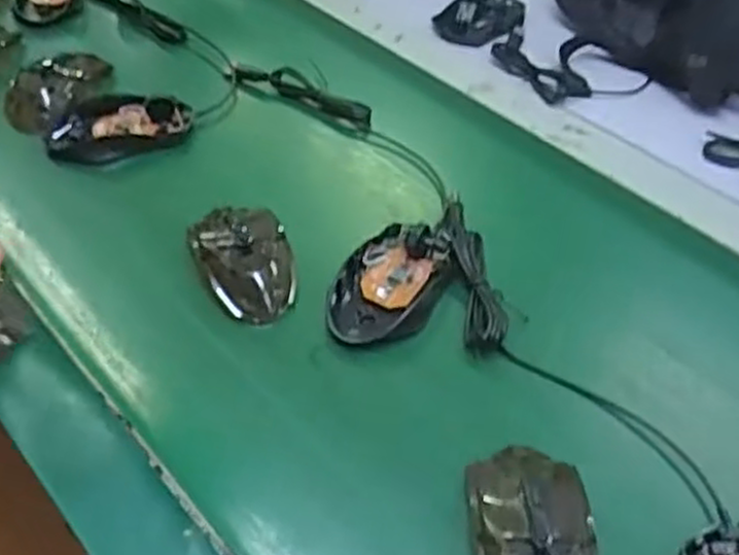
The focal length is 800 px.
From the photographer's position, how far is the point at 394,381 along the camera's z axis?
48.1 cm

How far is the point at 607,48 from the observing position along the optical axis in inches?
30.20

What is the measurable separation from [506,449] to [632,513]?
0.073 meters

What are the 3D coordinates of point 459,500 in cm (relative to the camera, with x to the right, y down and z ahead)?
(4.9, 12.1, 43.1)

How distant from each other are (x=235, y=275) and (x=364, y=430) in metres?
0.132

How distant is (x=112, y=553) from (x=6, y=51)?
0.513 meters

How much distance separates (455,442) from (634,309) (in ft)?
0.948

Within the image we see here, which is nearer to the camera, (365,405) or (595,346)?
(365,405)

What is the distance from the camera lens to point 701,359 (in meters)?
0.639

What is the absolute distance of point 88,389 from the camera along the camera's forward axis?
0.471 meters

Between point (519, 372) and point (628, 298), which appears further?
point (628, 298)

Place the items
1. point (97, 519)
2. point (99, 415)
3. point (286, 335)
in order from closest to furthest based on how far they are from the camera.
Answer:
point (97, 519) → point (99, 415) → point (286, 335)

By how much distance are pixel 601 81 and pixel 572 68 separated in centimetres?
3.2

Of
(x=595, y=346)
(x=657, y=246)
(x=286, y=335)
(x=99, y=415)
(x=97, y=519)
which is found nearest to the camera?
(x=97, y=519)

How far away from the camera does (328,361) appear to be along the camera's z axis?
0.491 m

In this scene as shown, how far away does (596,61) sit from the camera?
0.755 meters

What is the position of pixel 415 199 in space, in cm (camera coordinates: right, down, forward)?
(3.6, -6.1, 61.8)

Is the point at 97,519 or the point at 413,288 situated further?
the point at 413,288

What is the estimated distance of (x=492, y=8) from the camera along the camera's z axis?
0.818 metres

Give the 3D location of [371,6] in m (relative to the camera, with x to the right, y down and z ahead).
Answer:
(0.002, -0.280, 0.827)

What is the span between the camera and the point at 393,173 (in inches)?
25.08

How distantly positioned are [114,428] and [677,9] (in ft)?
1.901

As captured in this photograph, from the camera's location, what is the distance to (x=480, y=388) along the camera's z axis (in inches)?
18.80
